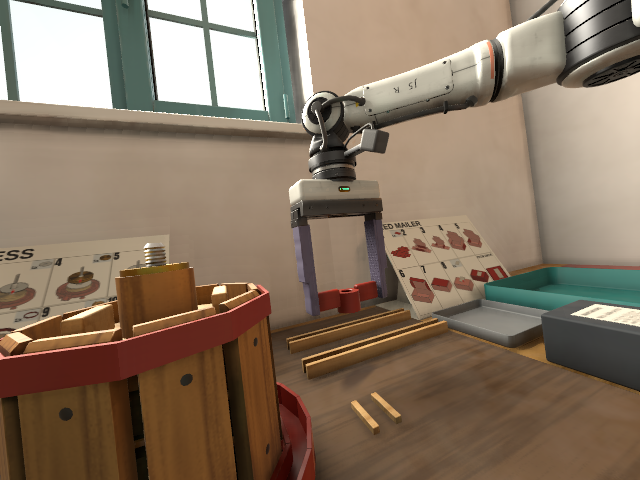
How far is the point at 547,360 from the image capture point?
1.233ft

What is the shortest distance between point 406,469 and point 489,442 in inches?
3.51

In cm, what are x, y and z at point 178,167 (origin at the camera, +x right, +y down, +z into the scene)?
(-36.1, -18.5, 61.5)

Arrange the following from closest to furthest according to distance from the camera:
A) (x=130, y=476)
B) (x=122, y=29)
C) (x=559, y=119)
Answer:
(x=130, y=476), (x=122, y=29), (x=559, y=119)

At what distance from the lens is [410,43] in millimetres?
934

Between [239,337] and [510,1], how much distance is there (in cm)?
189.7

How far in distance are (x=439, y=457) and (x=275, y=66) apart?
1.02m

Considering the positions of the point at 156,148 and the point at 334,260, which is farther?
the point at 334,260

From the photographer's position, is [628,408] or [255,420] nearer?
[255,420]

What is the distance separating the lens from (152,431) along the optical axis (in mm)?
125

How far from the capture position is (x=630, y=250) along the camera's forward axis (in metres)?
0.92

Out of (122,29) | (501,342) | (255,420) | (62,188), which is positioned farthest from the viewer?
(122,29)

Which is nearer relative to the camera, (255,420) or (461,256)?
(255,420)

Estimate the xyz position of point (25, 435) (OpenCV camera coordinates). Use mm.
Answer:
(-141, 94, 116)

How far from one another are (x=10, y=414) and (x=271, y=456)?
154mm

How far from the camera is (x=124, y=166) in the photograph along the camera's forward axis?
572mm

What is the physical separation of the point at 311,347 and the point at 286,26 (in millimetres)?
1142

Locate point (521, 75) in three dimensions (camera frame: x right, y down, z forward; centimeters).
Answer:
(20.9, -17.0, 24.9)

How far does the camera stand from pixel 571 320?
1.130 feet

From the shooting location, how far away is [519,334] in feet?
1.40

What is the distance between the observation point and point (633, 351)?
0.962 ft

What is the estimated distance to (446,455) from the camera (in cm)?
22.6

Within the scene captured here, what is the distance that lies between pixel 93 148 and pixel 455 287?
3.237 ft
